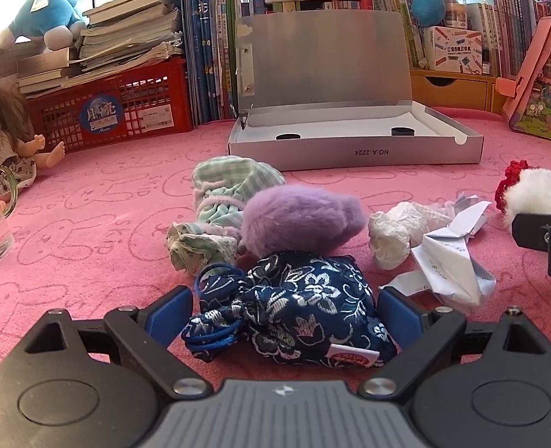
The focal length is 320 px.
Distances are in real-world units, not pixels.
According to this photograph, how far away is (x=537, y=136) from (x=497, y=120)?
4.04 inches

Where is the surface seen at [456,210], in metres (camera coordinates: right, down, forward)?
(0.131, -0.009, 0.209)

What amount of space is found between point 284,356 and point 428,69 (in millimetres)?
652

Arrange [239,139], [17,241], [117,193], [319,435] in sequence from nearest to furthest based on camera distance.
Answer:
1. [319,435]
2. [17,241]
3. [117,193]
4. [239,139]

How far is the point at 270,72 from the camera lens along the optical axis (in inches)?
20.63

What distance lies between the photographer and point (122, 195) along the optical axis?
32.2cm

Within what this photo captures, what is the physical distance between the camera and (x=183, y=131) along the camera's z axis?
1.841 ft

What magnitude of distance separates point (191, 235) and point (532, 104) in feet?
2.009

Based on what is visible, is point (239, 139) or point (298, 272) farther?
point (239, 139)

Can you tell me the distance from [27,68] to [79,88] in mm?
158

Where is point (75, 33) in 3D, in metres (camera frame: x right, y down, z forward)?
(-0.403, -0.374, 0.466)

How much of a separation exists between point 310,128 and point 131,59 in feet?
1.090

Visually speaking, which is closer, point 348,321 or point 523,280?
point 348,321

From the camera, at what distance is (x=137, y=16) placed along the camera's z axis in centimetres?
45.2

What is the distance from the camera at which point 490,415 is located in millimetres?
43

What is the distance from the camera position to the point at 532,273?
6.38 inches

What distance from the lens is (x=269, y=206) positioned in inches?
5.94

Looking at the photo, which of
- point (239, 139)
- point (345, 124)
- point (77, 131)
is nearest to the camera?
point (239, 139)

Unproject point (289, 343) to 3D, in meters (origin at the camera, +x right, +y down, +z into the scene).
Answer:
(0.005, 0.050, 0.128)

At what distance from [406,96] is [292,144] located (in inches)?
12.81

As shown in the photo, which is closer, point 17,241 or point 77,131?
point 17,241

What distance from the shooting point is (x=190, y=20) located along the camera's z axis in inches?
18.80

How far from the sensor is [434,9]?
18.41 inches
